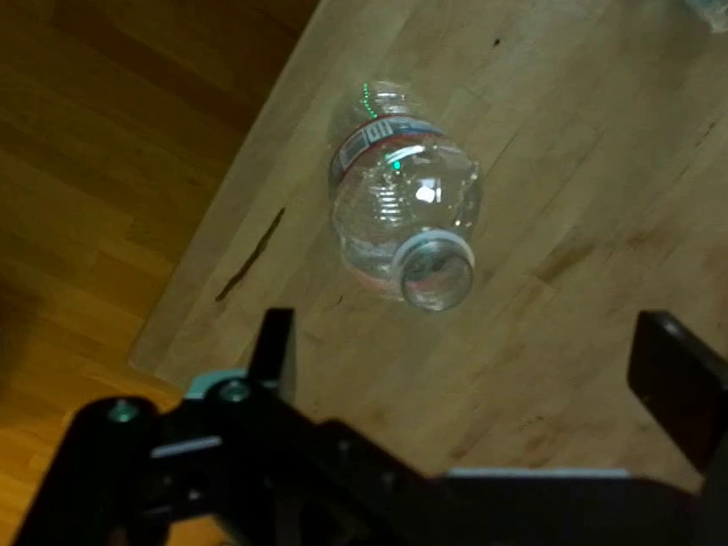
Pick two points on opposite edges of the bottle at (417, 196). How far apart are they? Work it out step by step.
Physical size ≈ 5.9 cm
Opposite edges: (331, 191), (479, 201)
Size in pixels = √((479 − 331)² + (201 − 191)²) = 148 px
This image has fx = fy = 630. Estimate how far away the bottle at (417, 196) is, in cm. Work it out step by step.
Distance from the camera = focal length × physical size / size in pixels = 630 × 5.9 / 148 = 25.1 cm
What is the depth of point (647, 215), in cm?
40.7
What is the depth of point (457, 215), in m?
0.237
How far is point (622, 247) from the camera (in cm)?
41.7
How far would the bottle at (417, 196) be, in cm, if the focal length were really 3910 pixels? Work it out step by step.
Distance from the camera = focal length × physical size / size in pixels = 3910 × 5.9 / 148 = 155.9 cm
